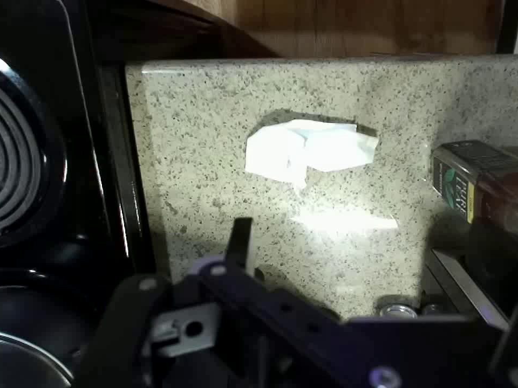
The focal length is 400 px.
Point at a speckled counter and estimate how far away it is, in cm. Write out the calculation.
Pixel: (201, 189)
Edge pixels: (379, 58), (383, 294)
Apparent span = sqrt((383 - 379)^2 + (294 - 58)^2) = 236 px
Physical span: about 30.8 cm
Depth = focal length * physical span / apparent span = 400 * 30.8 / 236 = 52.2 cm
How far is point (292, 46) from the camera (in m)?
1.248
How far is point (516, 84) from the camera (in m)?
0.452
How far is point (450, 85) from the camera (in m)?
0.453
